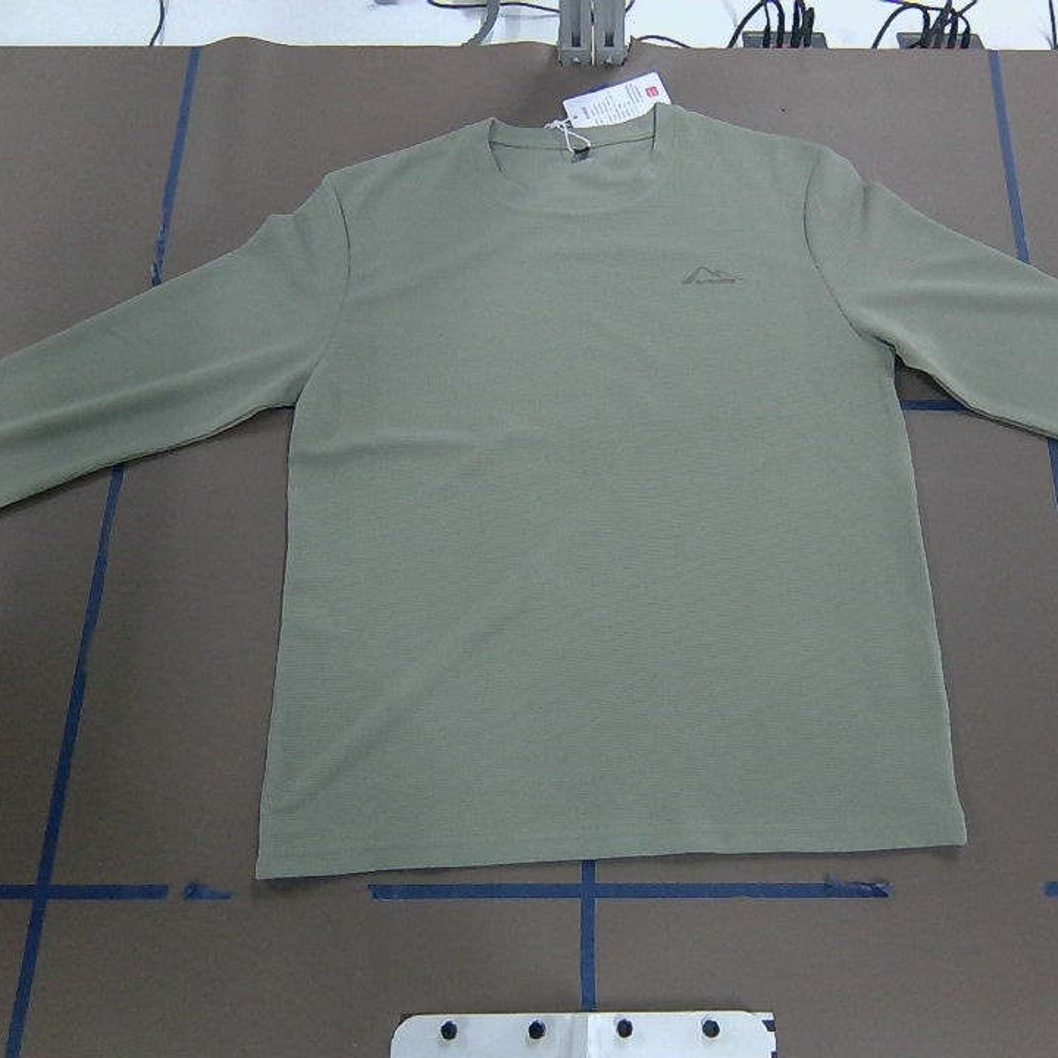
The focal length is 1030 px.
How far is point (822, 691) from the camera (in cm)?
80.8
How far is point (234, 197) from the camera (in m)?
0.97
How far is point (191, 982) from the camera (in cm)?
73.3
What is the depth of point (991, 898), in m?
0.76
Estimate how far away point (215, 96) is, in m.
1.01
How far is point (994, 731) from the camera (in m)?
0.80
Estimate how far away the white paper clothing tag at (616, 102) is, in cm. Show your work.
Endpoints: (567, 118), (665, 86)
Real span ≈ 10.3 cm
Span in pixels = √((665 − 567)² + (118 − 86)²) = 103 px
Depth = focal length × real span / span in pixels = 1030 × 10.3 / 103 = 103.0 cm
